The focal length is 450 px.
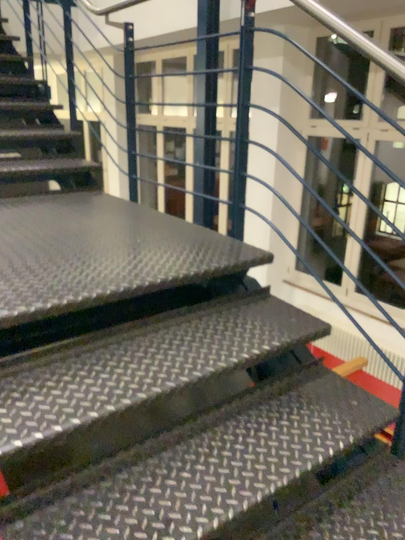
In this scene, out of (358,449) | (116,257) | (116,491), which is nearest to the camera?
(116,491)

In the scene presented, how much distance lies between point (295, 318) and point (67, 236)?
1.00 metres

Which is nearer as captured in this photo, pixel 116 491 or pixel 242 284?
pixel 116 491

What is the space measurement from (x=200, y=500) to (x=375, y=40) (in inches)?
177

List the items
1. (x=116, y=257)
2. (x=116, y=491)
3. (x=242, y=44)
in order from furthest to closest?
(x=242, y=44) > (x=116, y=257) > (x=116, y=491)

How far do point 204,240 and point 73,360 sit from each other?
2.54 ft

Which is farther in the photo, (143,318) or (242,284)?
(242,284)

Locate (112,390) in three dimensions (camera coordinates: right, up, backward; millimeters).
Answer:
(-230, -323, -1165)

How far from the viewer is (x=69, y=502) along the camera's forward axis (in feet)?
3.44

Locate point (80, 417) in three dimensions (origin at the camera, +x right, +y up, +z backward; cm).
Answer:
(-29, -37, -109)

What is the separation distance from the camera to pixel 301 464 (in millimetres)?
1188

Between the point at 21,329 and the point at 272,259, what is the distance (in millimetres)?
968

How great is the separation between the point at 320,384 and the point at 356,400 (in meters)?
0.13

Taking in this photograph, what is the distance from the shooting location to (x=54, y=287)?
138 centimetres

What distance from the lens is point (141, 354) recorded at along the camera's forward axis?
4.44 feet

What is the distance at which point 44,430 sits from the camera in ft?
3.39

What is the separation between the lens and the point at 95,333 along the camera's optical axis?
5.02 feet

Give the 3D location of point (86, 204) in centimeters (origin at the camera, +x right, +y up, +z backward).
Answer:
(-64, 33, -253)

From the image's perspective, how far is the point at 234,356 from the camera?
1.38 m

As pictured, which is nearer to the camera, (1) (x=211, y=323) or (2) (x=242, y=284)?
(1) (x=211, y=323)

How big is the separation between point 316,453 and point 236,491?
10.8 inches

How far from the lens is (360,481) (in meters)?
1.35

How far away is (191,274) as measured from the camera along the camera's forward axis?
156 centimetres
